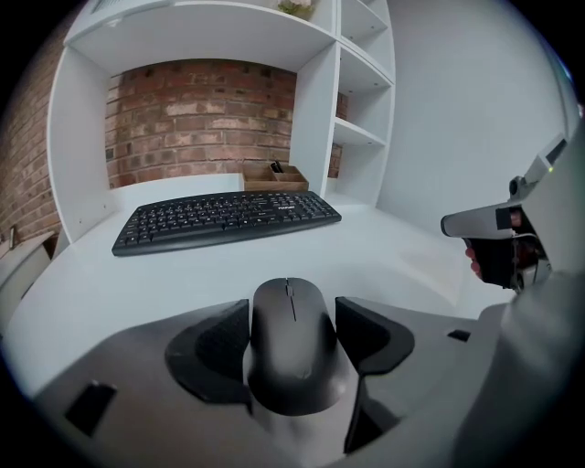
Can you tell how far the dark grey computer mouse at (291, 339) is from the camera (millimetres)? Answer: 66 mm
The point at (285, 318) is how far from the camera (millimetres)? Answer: 78 mm
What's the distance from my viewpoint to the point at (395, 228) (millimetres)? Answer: 338 mm
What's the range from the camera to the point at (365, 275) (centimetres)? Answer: 17.6 cm
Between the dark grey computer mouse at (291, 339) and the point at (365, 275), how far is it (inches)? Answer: 5.9 in
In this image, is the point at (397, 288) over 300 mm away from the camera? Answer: Nope
